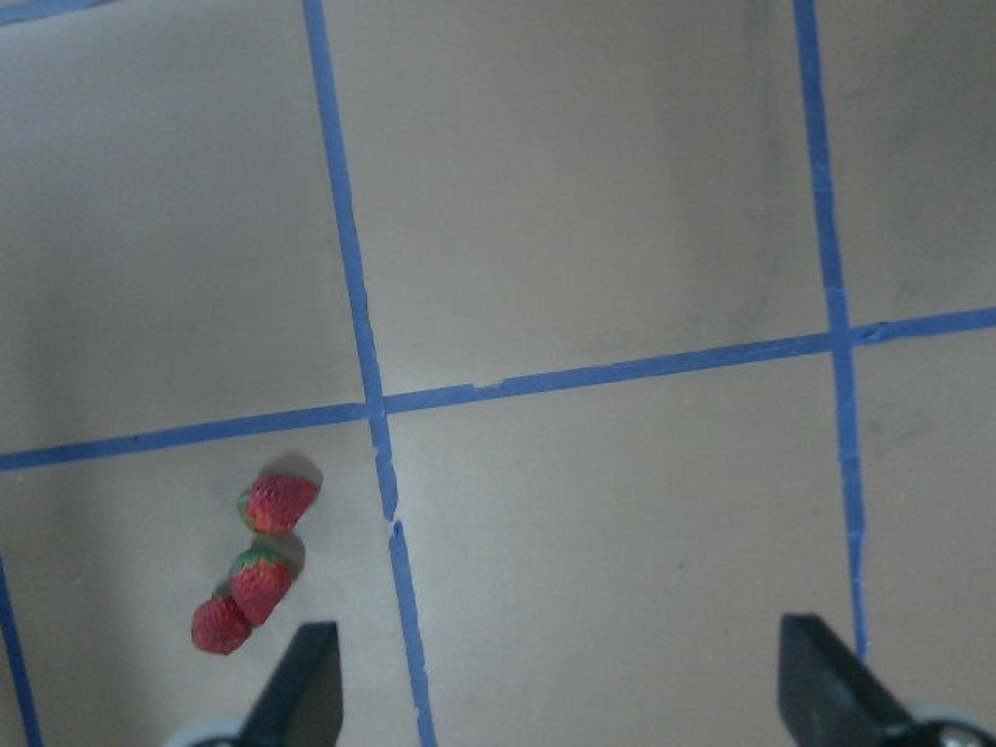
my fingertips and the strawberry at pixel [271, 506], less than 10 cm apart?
no
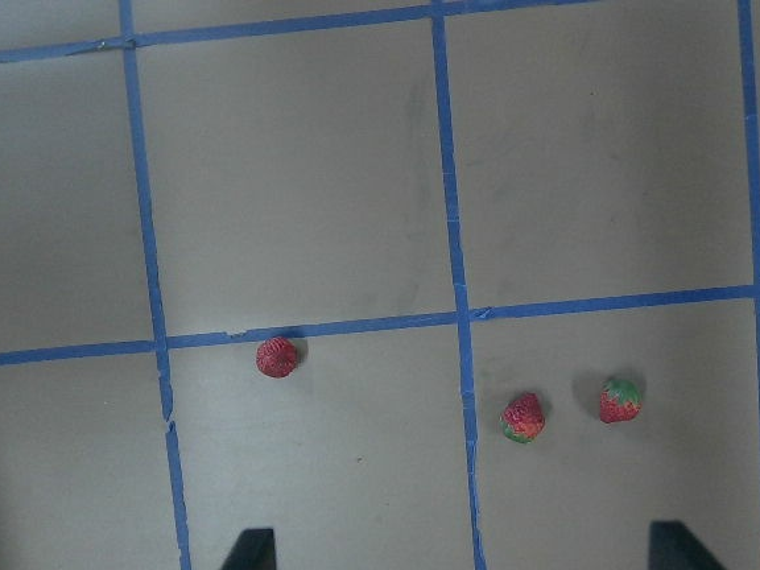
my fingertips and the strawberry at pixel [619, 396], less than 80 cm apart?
yes
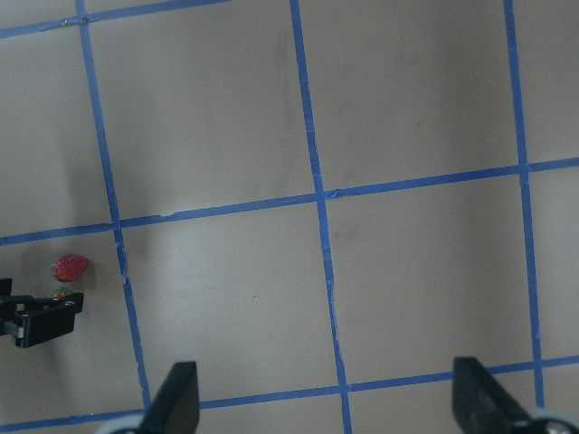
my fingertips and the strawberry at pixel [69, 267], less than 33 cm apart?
no
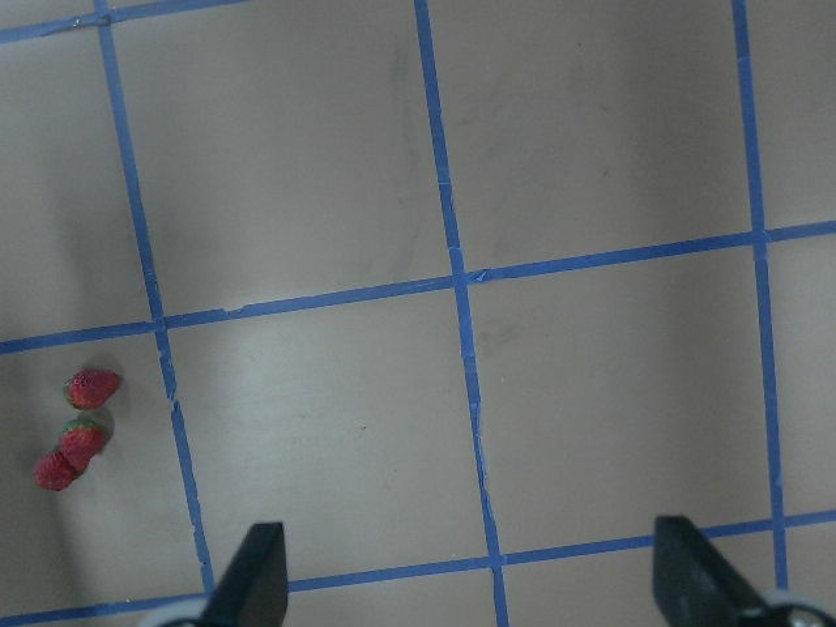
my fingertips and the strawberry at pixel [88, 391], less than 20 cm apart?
no
